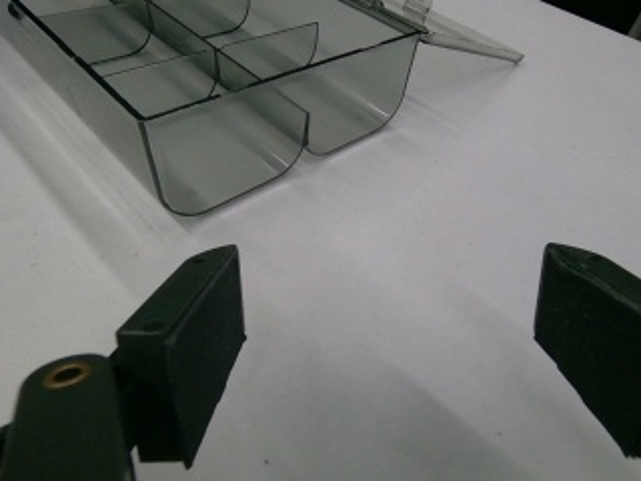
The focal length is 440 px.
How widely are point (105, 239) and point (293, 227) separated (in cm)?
6.3

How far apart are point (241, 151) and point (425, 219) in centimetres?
7.4

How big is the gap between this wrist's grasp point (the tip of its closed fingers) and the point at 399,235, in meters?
0.053

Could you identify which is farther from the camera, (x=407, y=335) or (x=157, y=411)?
(x=407, y=335)

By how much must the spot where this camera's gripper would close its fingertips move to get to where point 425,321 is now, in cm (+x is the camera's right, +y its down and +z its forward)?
(1.7, 2.0, 2.6)

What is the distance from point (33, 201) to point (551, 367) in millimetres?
183

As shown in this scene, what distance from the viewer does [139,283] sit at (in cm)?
14.0

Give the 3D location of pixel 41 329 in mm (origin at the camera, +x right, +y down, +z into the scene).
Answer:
(-78, 25, 127)

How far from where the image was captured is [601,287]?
70 mm

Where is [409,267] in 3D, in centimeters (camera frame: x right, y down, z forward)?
(3.2, 1.0, 15.2)

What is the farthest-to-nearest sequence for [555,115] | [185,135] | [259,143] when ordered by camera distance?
[555,115]
[259,143]
[185,135]

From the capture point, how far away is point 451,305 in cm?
14.3

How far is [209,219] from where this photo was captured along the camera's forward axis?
0.524 ft

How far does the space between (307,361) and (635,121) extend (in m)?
0.239

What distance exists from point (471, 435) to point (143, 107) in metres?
0.173

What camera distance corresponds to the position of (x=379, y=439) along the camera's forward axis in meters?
0.113

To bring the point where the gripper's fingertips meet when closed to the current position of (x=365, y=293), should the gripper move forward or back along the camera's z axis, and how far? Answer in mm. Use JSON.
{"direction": "forward", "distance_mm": 32}

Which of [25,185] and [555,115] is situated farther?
[555,115]

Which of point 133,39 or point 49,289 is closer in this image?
point 49,289

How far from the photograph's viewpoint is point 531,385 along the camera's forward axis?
0.125 metres

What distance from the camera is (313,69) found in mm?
149

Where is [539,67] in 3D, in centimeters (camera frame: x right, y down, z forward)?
(14.3, -11.3, 27.2)

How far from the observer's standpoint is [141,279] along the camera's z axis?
0.463 ft

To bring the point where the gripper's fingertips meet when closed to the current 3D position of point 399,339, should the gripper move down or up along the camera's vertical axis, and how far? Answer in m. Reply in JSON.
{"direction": "down", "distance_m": 0.024}

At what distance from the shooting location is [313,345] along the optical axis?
0.129 meters

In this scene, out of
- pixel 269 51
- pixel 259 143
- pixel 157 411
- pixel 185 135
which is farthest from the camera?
pixel 269 51

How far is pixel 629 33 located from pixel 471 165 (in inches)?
62.35
